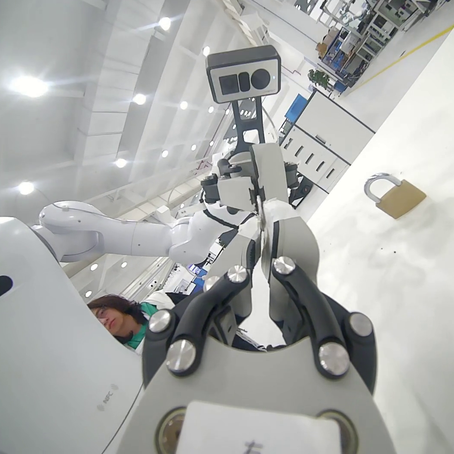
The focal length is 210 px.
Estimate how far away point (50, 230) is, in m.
0.432
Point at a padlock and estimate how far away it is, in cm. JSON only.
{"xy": [397, 195], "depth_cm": 24.8}
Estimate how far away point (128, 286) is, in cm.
550.7
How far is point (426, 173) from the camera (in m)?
0.258
